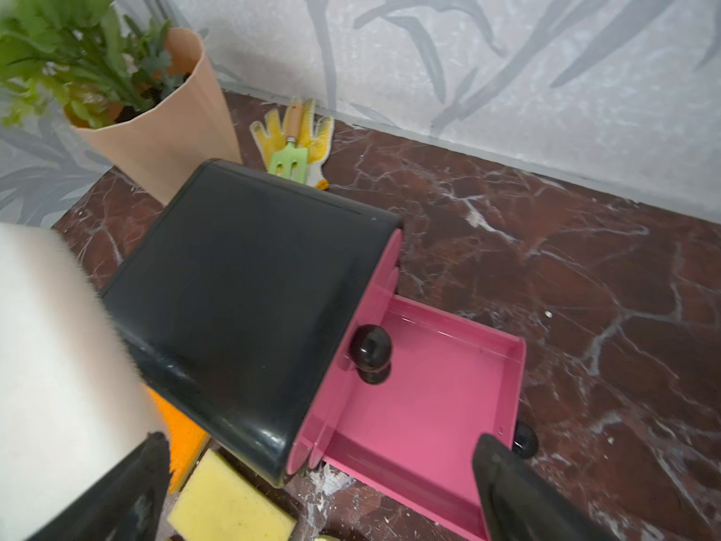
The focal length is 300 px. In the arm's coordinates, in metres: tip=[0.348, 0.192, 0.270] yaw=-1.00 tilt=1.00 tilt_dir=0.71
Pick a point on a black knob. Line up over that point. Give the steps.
Black knob: at (371, 341)
Spot straight below the gripper: (369, 456)
Error right in the image: about 0.015 m
Error up in the image: about 0.063 m
Image right, in the arm's axes = (cos(yaw), sin(yaw)) = (cos(-1.00), sin(-1.00)) = (0.540, -0.841)
Image up, in the arm's axes = (-sin(yaw), cos(yaw)) = (0.841, 0.540)
Move = error right * image right + error up * image up = 0.015 * (0.540, -0.841) + 0.063 * (0.841, 0.540) = (0.061, 0.021) m
New position = tip + move = (0.348, 0.192) + (0.061, 0.021) = (0.409, 0.213) m
Distance to move = sqrt(0.061^2 + 0.021^2) = 0.065 m
Lined up to begin with (within 0.02 m)? 0.065 >= 0.02, so no
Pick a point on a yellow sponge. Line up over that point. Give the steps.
Yellow sponge: at (221, 510)
Spot straight below the gripper: (369, 456)
Error right in the image: about -0.150 m
Error up in the image: about -0.044 m
Image right, in the arm's axes = (cos(yaw), sin(yaw)) = (cos(-1.00), sin(-1.00)) = (0.540, -0.841)
Image up, in the arm's axes = (-sin(yaw), cos(yaw)) = (0.841, 0.540)
Move = error right * image right + error up * image up = -0.150 * (0.540, -0.841) + (-0.044) * (0.841, 0.540) = (-0.118, 0.102) m
New position = tip + move = (0.348, 0.192) + (-0.118, 0.102) = (0.230, 0.294) m
Distance to move = sqrt((-0.118)^2 + 0.102^2) = 0.156 m
Lined up to begin with (within 0.02 m)? 0.156 >= 0.02, so no
